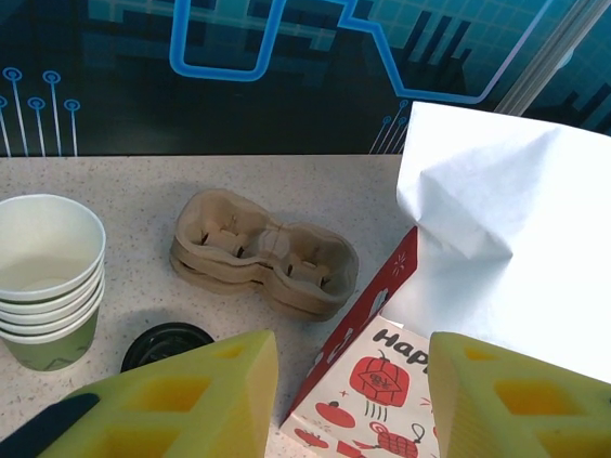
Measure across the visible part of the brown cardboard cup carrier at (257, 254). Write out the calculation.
Physical span ~ 20.9 cm
Edge pixels: (177, 224), (352, 291)
Span in the image = sqrt((352 - 177)**2 + (291 - 224)**2) = 187 px
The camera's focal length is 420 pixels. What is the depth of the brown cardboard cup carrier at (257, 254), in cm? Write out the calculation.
Depth = focal length * physical span / span in the image = 420 * 20.9 / 187 = 46.9 cm
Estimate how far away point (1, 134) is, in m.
0.52
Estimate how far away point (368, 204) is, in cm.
74.4
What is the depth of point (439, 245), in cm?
30.3
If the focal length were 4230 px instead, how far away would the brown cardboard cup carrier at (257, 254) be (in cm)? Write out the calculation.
Depth = focal length * physical span / span in the image = 4230 * 20.9 / 187 = 472.8 cm
